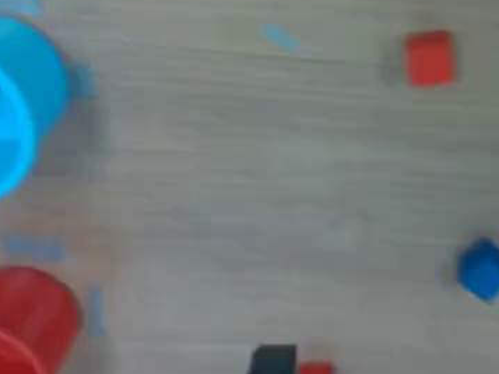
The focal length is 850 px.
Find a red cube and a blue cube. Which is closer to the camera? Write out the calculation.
Red cube: at (428, 48), depth ≈ 48.5 cm
Blue cube: at (487, 271), depth ≈ 54.1 cm
Comparison: 48.5 < 54.1
Closer to the camera: red cube
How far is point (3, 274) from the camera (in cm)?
57.7
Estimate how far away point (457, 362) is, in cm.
60.5
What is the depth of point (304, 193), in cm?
55.5
